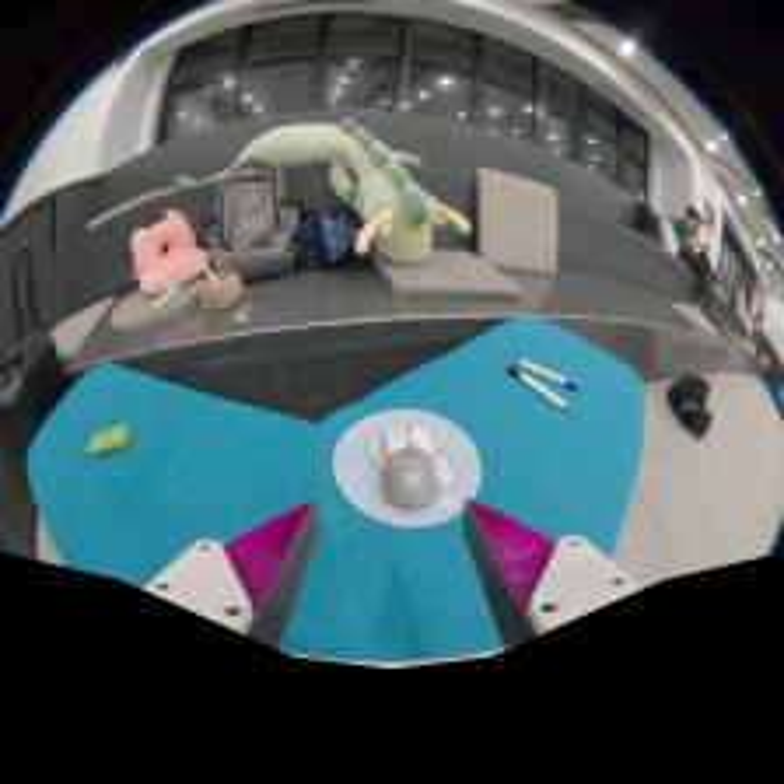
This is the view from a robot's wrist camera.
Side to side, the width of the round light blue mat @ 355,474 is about 19.9 cm.
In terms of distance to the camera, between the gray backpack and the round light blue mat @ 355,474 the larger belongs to the gray backpack.
